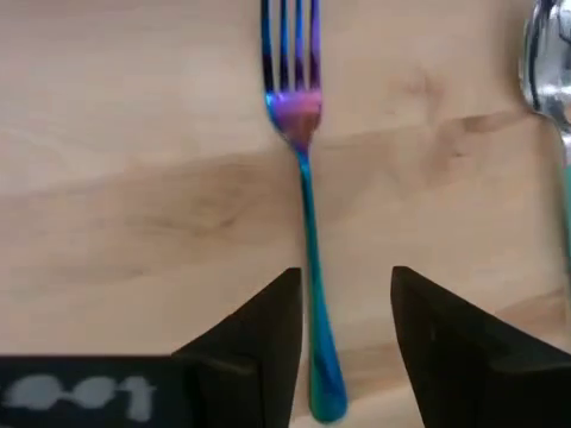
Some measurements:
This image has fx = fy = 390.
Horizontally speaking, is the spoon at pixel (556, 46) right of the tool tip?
Yes

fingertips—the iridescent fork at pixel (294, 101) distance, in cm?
9.0 cm

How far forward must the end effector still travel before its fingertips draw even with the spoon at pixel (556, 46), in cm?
9.0 cm

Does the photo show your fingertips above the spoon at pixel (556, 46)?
No

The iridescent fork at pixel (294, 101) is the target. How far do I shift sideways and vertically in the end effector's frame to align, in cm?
2.0 cm left; 4.6 cm up

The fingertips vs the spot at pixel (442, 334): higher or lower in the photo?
Higher

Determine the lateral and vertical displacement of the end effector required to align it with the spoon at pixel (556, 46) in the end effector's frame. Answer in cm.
9.6 cm right; 6.9 cm up

